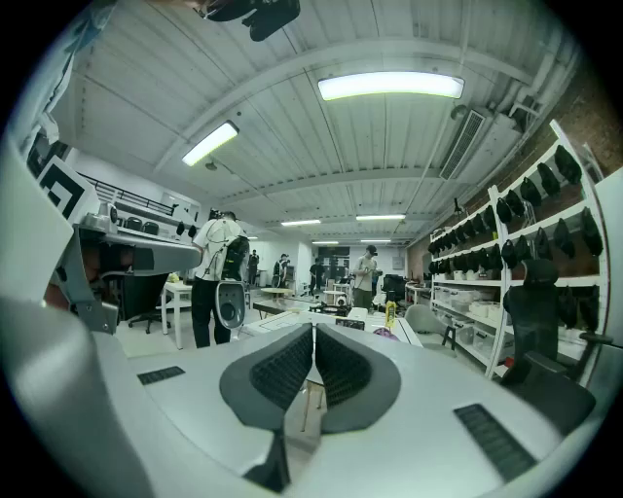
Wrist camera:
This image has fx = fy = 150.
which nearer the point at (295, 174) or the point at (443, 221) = the point at (295, 174)
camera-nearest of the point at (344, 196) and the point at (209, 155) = the point at (209, 155)
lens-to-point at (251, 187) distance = 10.1 ft
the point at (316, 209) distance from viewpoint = 14.1 ft
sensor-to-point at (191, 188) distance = 9.7 ft
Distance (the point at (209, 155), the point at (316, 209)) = 9.9 ft
